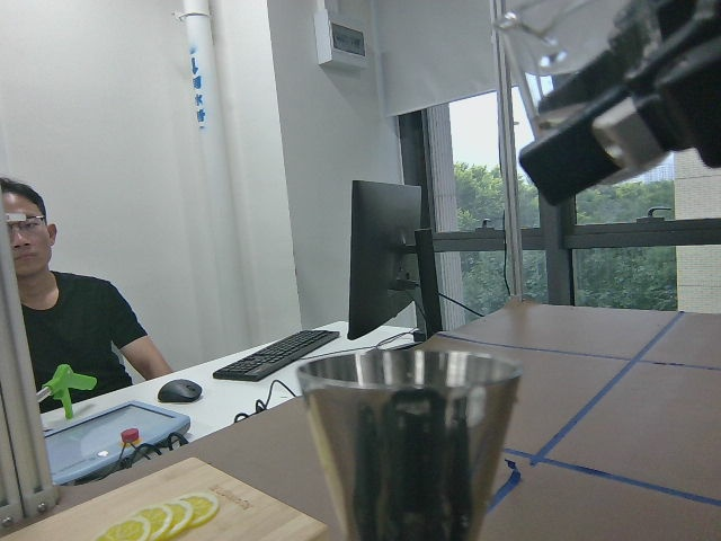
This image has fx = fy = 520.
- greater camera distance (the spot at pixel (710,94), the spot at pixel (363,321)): the spot at pixel (363,321)
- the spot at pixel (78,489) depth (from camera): 22.9 in
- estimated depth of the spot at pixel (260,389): 48.4 in
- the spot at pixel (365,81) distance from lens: 116.6 in
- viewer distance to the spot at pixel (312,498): 21.2 in
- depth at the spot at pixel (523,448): 23.9 in
